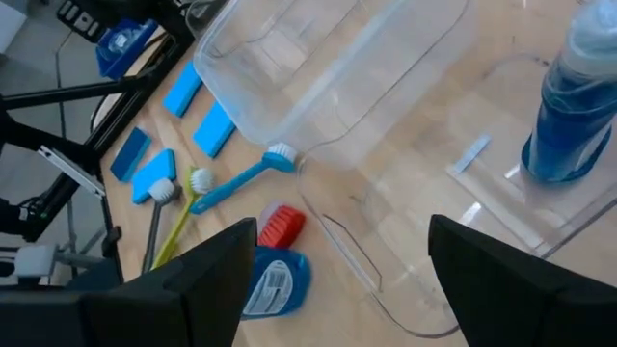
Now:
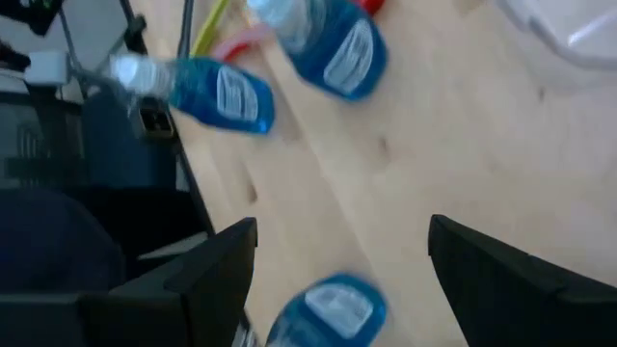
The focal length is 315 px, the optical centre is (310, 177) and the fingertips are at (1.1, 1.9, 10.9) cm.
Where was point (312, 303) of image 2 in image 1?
out of view
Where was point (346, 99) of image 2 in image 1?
[278, 316]
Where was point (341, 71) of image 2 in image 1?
[261, 304]
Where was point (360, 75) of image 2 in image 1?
[283, 298]
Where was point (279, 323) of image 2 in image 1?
out of view
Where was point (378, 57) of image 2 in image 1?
[301, 277]
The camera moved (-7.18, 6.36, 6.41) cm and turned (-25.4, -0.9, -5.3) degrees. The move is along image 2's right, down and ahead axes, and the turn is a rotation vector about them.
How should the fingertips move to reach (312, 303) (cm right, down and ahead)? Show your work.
Match in image 1: out of view, so can't triangulate
Depth by eye ≈ 26.0 cm
Right of the camera = (x - centre x) · depth / focal length = (312 - 310) · 26.0 / 315 = 0.2 cm
Down from the camera = (y - centre y) · depth / focal length = (303 - 177) · 26.0 / 315 = 10.4 cm
Offset = (right, down, depth) - fingertips = (0.2, 10.4, 26.0) - (1.1, 1.9, 10.9) = (-0.9, 8.5, 15.1) cm
Would the fingertips close on that exact spot? no
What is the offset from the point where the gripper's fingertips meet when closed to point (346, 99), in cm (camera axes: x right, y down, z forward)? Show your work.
Match in image 1: (278, 316)
Lens distortion: small
With the camera's turn undone = (278, 316) rotated by (25.4, 0.9, 5.3) degrees = (280, 165)
Disparity in x = 280 - 346 = -66 px
Pixels from centre = 280 - 310 = -30 px
Depth = (focal length · move right - pixels from centre · move ahead) / disparity = (315 · (-7.18) - (-30) · 6.41) / (-66) = (-2261.7 - (-192.3)) / (-66) = -2069.4 / (-66) = 31.4 cm
Right of the camera = (x - centre x) · depth / focal length = (346 - 310) · 31.4 / 315 = 3.6 cm
Down from the camera = (y - centre y) · depth / focal length = (99 - 177) · 31.4 / 315 = -7.8 cm
Offset = (right, down, depth) - fingertips = (3.6, -7.8, 31.4) - (1.1, 1.9, 10.9) = (2.5, -9.7, 20.5) cm
Would the fingertips close on that exact spot? no
